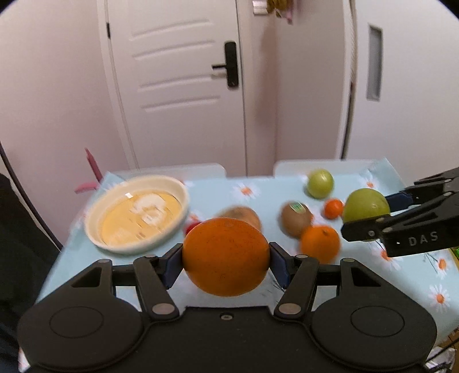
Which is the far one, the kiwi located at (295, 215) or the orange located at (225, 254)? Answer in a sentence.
Comparing how far the kiwi located at (295, 215) and the orange located at (225, 254) are from the camera, the farther is the kiwi.
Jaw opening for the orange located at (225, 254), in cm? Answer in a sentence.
A gripper closing on the orange located at (225, 254) needs an opening of about 5.4 centimetres.
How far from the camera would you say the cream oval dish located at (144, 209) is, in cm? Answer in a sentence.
Looking through the camera, the cream oval dish located at (144, 209) is about 39.1 centimetres away.
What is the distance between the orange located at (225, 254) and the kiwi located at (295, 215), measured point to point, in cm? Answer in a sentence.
The distance separating the orange located at (225, 254) and the kiwi located at (295, 215) is roughly 21.7 centimetres.
